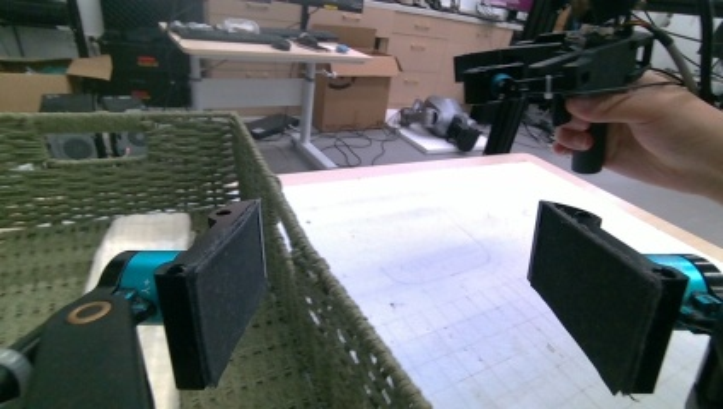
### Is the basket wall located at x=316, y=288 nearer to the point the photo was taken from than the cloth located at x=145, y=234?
yep

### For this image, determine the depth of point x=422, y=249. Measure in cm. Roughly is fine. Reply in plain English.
The distance between the lens and point x=422, y=249 is 44 centimeters.

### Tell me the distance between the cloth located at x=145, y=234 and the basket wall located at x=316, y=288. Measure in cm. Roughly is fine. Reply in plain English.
The basket wall located at x=316, y=288 lies at a distance from the cloth located at x=145, y=234 of about 22 centimeters.

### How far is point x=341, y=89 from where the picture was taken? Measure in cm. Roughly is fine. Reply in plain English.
The range from the camera to point x=341, y=89 is 247 centimeters.

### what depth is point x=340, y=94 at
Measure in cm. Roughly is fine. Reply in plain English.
Point x=340, y=94 sits 248 centimeters from the camera.

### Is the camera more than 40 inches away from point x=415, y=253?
nope

